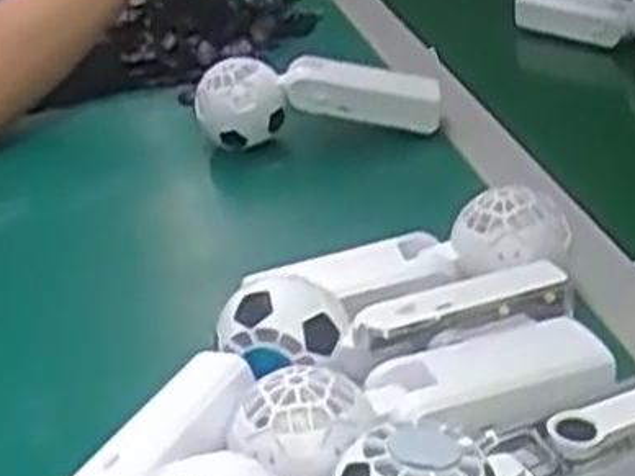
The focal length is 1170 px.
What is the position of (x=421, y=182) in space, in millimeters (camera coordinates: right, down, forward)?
(78, -41, 870)

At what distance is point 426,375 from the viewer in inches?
20.10

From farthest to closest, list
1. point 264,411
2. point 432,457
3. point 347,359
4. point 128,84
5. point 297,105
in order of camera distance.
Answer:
1. point 128,84
2. point 297,105
3. point 347,359
4. point 264,411
5. point 432,457

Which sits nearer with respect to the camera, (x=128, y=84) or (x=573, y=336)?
(x=573, y=336)

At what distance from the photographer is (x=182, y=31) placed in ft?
3.384

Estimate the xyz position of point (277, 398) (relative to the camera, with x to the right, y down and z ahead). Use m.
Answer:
(-0.016, 0.065, 0.474)

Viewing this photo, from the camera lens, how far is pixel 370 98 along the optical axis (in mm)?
818

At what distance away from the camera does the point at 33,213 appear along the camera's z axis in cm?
78.5

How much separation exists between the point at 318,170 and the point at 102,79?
29.6 cm

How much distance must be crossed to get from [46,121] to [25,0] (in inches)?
5.61

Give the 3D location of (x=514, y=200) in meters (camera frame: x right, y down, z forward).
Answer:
(0.102, -0.020, 0.600)

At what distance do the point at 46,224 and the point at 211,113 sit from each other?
5.67 inches

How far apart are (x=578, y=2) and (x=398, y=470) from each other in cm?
68.0

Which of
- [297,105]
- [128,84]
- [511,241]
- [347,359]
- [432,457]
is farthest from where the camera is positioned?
[128,84]

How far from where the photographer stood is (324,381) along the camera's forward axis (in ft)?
1.565

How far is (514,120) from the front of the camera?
3.272 feet

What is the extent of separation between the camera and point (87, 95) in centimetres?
103.4

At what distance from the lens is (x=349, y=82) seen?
837 millimetres

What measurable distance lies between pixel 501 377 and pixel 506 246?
10.5 centimetres

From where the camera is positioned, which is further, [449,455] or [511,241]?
[511,241]

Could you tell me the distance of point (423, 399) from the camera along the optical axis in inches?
19.54

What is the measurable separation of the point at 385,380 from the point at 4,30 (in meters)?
0.522

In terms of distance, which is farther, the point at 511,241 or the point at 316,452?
the point at 511,241
